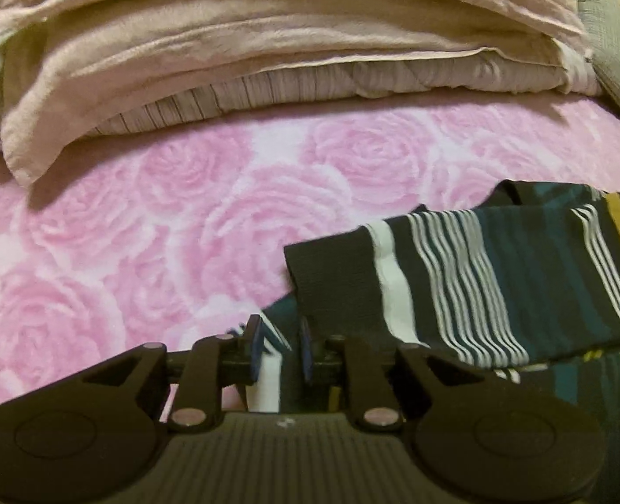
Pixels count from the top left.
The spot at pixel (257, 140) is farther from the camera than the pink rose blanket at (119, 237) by 62 millimetres.
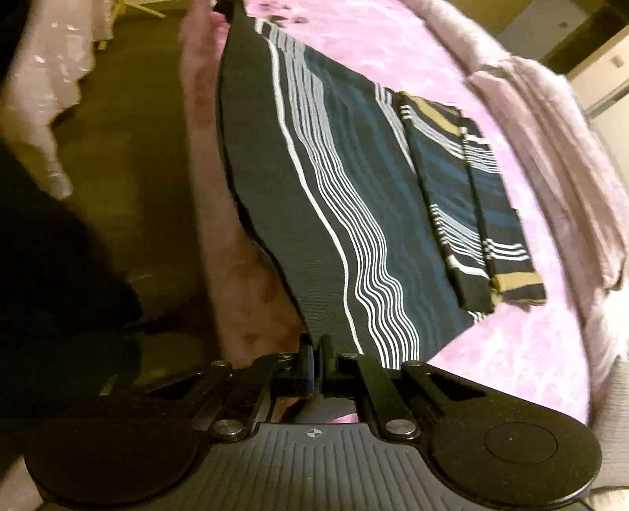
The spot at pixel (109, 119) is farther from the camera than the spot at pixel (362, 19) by 210 millimetres.
